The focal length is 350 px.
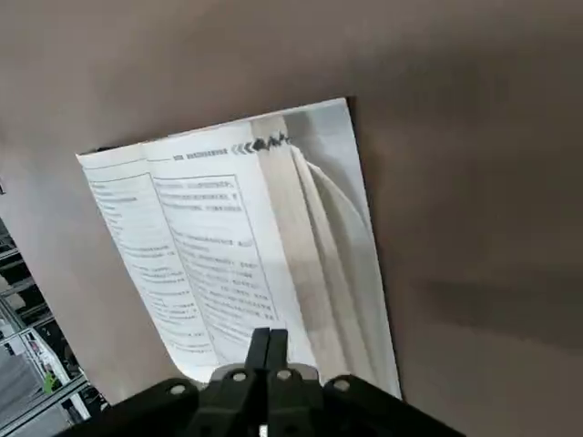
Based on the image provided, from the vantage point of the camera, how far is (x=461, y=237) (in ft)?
0.504

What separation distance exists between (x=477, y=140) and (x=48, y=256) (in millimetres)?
972

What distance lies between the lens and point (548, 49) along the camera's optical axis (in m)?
0.111

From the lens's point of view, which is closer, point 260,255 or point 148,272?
point 260,255

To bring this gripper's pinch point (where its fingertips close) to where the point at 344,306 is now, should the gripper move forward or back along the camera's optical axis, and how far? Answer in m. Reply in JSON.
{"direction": "forward", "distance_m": 0.037}

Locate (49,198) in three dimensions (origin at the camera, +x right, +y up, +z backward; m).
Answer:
(-0.424, 0.037, -0.611)

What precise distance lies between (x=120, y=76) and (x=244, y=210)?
0.628 feet

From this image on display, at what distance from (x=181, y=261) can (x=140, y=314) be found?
29.2cm

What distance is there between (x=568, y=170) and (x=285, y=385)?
0.118 metres

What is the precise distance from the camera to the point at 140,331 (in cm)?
56.3

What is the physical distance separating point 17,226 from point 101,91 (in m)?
0.889

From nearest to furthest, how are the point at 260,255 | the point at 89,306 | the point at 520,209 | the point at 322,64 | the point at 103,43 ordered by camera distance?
the point at 520,209 < the point at 322,64 < the point at 260,255 < the point at 103,43 < the point at 89,306

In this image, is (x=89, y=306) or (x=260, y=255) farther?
(x=89, y=306)

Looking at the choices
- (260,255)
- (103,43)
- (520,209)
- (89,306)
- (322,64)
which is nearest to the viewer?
(520,209)

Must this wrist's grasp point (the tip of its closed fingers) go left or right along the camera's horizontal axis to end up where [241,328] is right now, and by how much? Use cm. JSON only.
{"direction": "left", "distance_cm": 2.6}

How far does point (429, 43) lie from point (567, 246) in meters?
0.091

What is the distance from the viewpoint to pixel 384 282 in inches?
7.55

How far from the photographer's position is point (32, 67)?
0.418 meters

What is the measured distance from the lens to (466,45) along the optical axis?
125 millimetres

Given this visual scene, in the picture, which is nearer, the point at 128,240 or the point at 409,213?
the point at 409,213

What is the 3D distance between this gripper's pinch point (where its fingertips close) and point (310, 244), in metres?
0.051

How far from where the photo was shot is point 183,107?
0.818 ft

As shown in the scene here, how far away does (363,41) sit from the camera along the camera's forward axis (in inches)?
5.83

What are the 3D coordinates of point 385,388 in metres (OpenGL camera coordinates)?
(0.057, -0.104, -0.216)

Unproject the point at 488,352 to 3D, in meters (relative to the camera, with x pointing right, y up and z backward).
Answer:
(0.094, -0.064, -0.168)

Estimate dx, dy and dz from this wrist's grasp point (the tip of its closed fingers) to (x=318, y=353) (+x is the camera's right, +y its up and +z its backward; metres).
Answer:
(0.023, -0.020, -0.042)

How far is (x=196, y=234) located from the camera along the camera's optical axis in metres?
0.236
